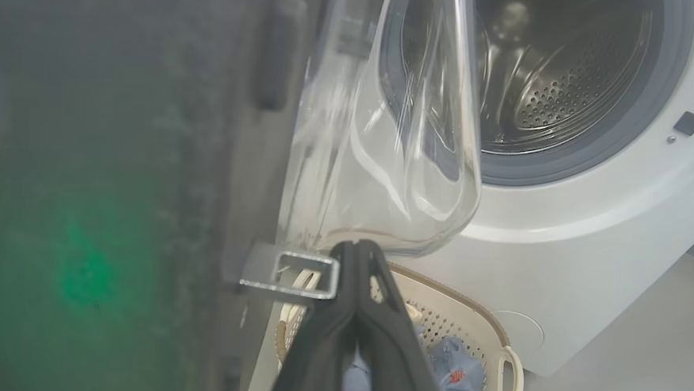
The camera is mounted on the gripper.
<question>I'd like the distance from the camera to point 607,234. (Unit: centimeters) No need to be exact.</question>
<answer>~45 cm</answer>
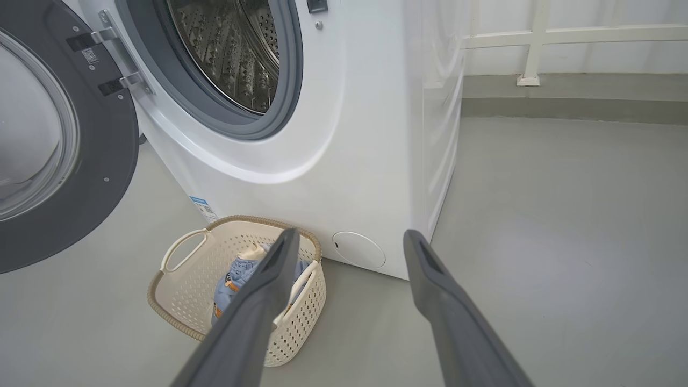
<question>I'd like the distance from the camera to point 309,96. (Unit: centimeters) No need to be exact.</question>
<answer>~33 cm</answer>
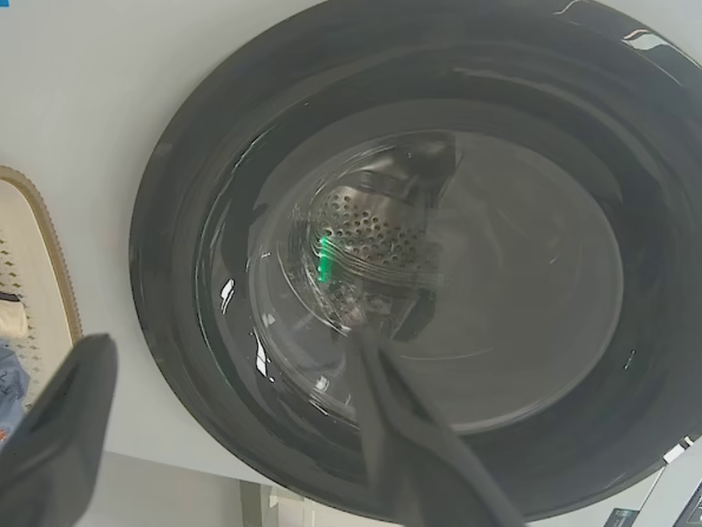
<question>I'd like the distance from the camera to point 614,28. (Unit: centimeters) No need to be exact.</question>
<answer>~34 cm</answer>
